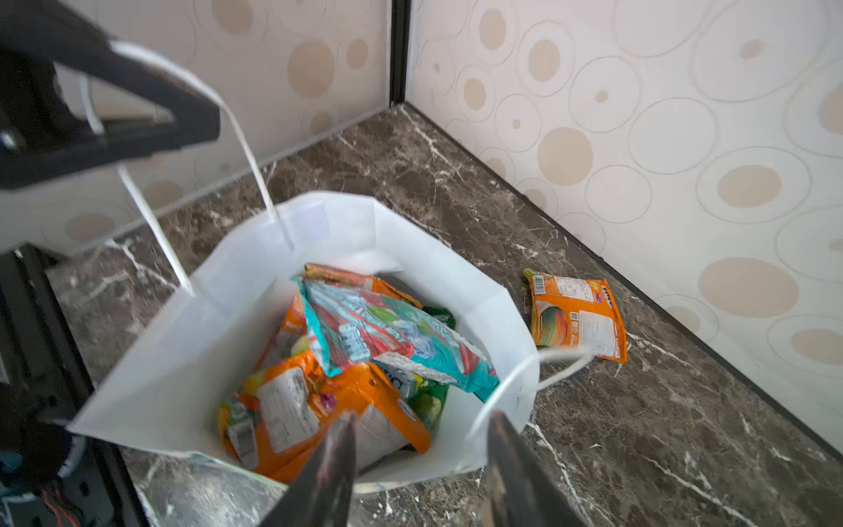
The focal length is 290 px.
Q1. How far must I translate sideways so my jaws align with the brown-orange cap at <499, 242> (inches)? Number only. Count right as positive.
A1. No brown-orange cap in view.

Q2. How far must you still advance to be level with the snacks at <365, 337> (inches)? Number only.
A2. 4.0

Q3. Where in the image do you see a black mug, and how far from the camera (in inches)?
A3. Can't see any black mug.

